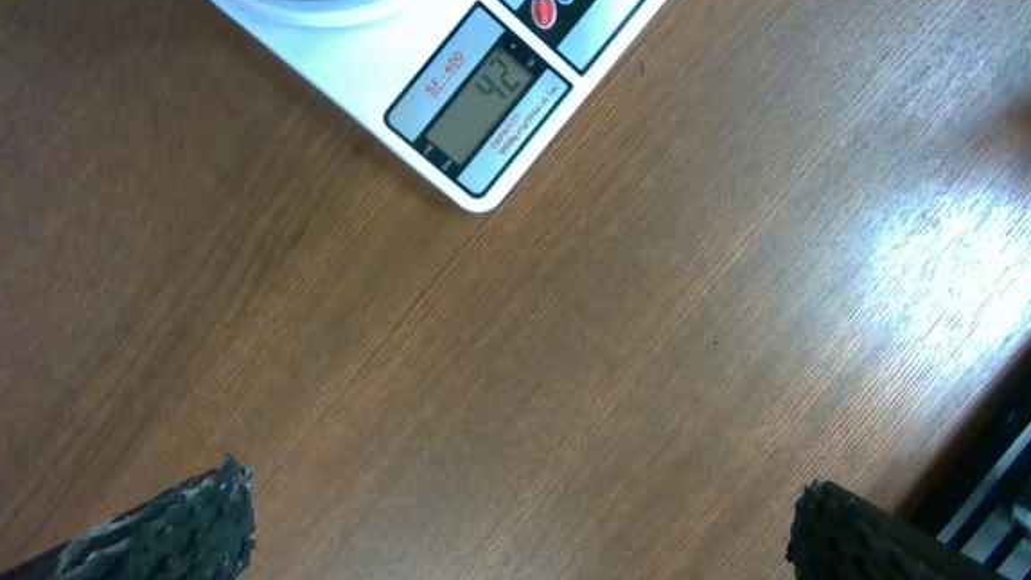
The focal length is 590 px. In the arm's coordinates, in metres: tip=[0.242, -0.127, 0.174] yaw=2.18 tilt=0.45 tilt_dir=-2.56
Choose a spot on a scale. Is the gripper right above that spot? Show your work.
Scale: pixel (462, 60)
Spot straight below the gripper: (524, 368)
Offset right in the image: about -0.029 m
Offset up in the image: about 0.138 m
Image right, in the arm's axes = (cos(yaw), sin(yaw)) = (cos(2.18), sin(2.18)) = (-0.572, 0.820)
Image up, in the arm's axes = (-sin(yaw), cos(yaw)) = (-0.820, -0.572)
Move = offset right * image right + offset up * image up = -0.029 * (-0.572, 0.820) + 0.138 * (-0.820, -0.572) = (-0.097, -0.103) m
Goal = tip + move = (0.242, -0.127) + (-0.097, -0.103) = (0.145, -0.230) m
Length of the move = sqrt((-0.097)^2 + (-0.103)^2) = 0.141 m
Lined up (within 0.02 m)? 0.141 >= 0.02, so no
